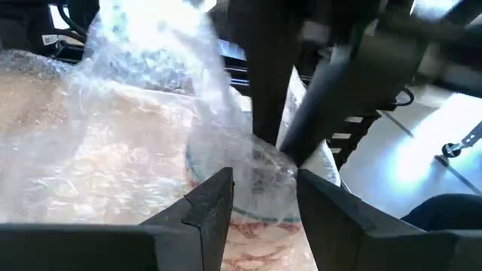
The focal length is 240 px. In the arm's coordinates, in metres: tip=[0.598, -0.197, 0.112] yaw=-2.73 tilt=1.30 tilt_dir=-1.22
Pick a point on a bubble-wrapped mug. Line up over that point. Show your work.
Bubble-wrapped mug: pixel (248, 177)
Spot straight below the gripper: (261, 190)
Gap right in the picture: about -0.006 m
Gap up in the picture: about 0.007 m
Picture right, in the arm's axes = (cos(yaw), sin(yaw)) = (cos(-2.73), sin(-2.73)) = (-0.916, -0.400)
Picture up, in the arm's axes = (-sin(yaw), cos(yaw)) = (0.400, -0.916)
Move = gap right * picture right + gap up * picture up = -0.006 * (-0.916, -0.400) + 0.007 * (0.400, -0.916) = (0.008, -0.004) m
New position = tip + move = (0.598, -0.197) + (0.008, -0.004) = (0.606, -0.201) m
Length of the move = sqrt(0.008^2 + (-0.004)^2) = 0.009 m
Lined up before the move (within 0.02 m)? 0.009 < 0.02, so yes
